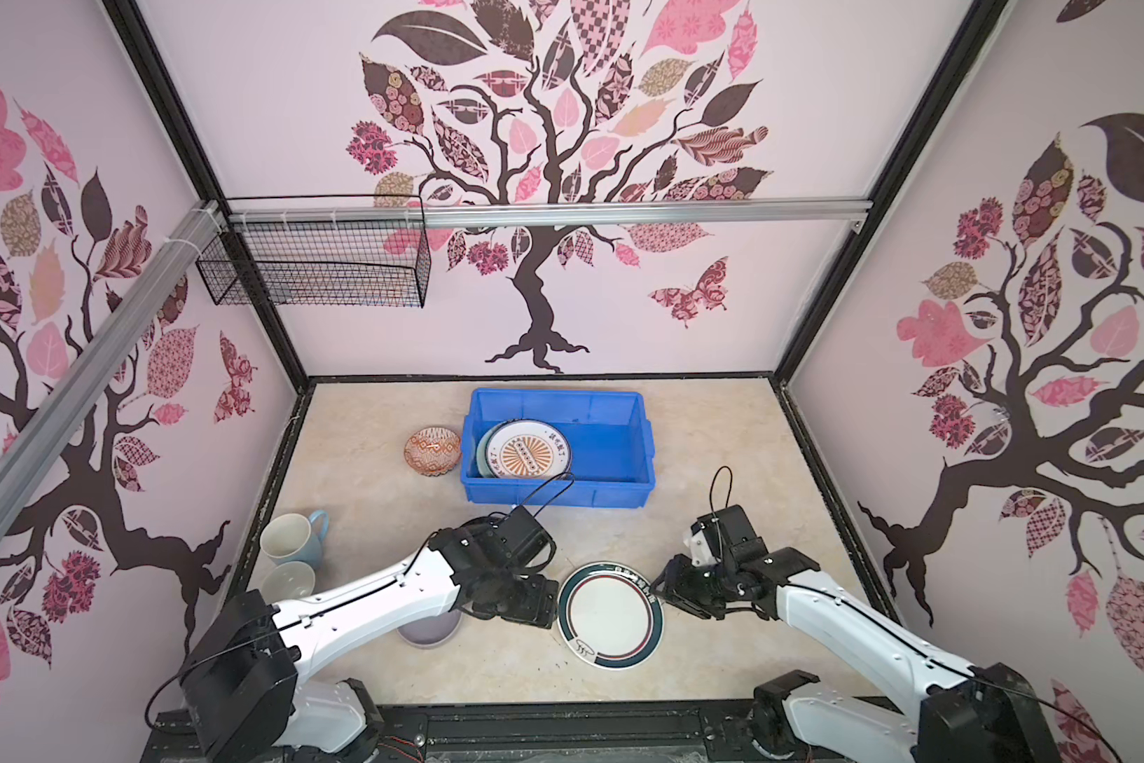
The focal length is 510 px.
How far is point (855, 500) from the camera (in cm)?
102.6
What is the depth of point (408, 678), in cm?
81.7
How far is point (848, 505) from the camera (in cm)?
106.5
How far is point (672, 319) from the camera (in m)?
1.169
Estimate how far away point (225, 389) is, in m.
0.974
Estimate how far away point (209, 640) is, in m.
0.445
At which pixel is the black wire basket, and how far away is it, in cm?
(253, 263), 99.3 cm
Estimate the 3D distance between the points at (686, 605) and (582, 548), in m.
0.239
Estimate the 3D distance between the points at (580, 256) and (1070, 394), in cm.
76.2
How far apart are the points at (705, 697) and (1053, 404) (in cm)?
61.7
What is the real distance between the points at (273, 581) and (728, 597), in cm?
70.1
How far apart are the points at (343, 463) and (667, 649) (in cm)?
72.6
